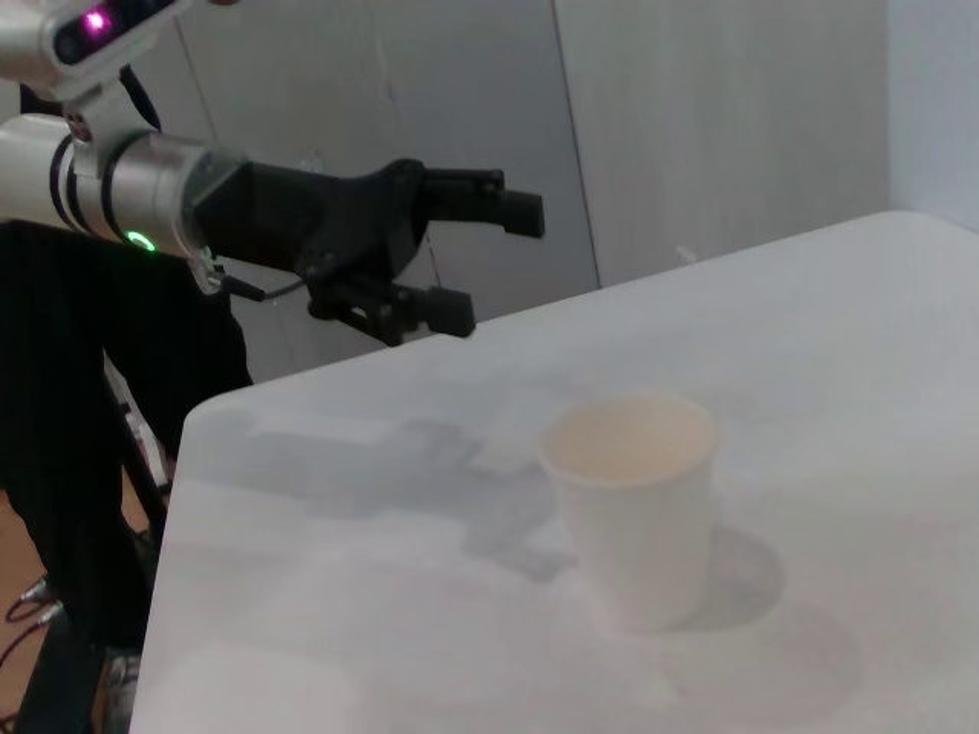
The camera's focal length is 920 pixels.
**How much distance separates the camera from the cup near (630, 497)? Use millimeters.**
About 360 mm

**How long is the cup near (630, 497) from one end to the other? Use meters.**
About 0.10 m

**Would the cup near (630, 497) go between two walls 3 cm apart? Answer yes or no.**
No

